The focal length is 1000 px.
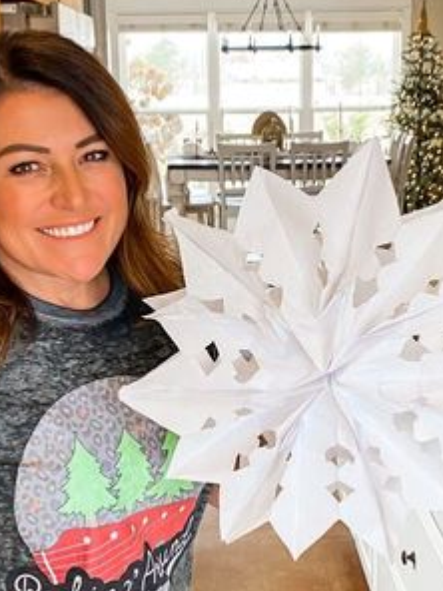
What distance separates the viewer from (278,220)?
2.56 ft

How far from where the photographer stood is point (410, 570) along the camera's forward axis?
204cm

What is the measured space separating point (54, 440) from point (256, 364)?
0.37 m

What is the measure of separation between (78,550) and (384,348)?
0.48m

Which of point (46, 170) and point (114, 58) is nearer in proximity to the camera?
point (46, 170)

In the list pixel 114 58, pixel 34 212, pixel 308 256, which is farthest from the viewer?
pixel 114 58

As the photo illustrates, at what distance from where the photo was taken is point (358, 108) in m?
9.51

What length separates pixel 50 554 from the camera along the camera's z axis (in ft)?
3.54

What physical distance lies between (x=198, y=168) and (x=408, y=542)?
4.79m

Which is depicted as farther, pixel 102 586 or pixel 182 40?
pixel 182 40

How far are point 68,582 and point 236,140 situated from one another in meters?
6.73

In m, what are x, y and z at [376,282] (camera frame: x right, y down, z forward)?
(0.12, -0.01, 0.79)

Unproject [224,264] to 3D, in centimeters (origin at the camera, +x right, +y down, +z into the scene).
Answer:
(0, -2, 80)

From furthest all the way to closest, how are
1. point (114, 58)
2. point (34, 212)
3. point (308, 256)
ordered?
point (114, 58) → point (34, 212) → point (308, 256)

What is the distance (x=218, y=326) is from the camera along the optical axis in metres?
0.79

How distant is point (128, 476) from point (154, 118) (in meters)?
8.52

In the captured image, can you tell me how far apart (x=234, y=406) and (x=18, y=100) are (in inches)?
18.5

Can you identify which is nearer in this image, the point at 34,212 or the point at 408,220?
the point at 408,220

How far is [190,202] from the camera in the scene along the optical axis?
6.43 m

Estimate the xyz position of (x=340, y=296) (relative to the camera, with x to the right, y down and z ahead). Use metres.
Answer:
(0.09, 0.00, 0.78)

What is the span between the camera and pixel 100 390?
1092 mm

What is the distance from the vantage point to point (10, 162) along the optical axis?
3.51ft

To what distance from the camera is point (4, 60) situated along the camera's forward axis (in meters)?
1.09
